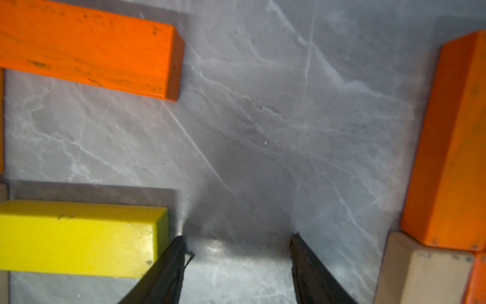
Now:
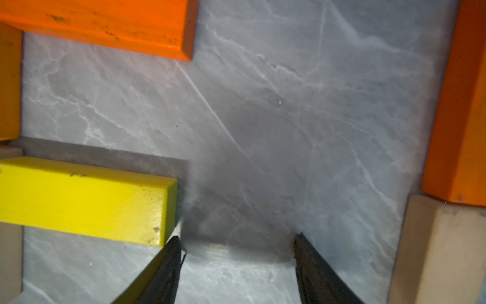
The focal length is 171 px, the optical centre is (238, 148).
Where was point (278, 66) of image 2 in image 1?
[263, 108]
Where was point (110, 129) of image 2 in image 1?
[96, 166]
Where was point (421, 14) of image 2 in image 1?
[403, 60]
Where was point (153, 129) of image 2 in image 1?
[139, 166]
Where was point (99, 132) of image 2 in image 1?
[84, 169]
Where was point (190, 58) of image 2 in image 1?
[176, 99]
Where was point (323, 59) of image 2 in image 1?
[308, 102]
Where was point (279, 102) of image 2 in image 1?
[265, 142]
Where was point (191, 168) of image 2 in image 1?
[178, 205]
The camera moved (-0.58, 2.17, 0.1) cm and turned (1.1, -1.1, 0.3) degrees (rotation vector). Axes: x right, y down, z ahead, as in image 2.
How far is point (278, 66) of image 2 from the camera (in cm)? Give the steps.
In image 1: (263, 108)
Lens distortion: small, but non-square pixels can throw off triangulation
Depth ≈ 9.0 cm
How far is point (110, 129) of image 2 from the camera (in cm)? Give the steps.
In image 1: (96, 166)
Lens distortion: small
With the camera's turn undone = (96, 166) rotated by (-1.1, 1.1, -0.3) degrees = (101, 170)
Shift in y = 170 − 129 = 41 px
Pixels from centre = 170 − 148 = 22 px
Depth = (focal length × move down − pixels from centre × move ahead) ÷ shift = (171 × 2.17 − 22 × 0.1) ÷ 41 = (371.07 − 2.2) ÷ 41 = 368.87 ÷ 41 = 9.0 cm
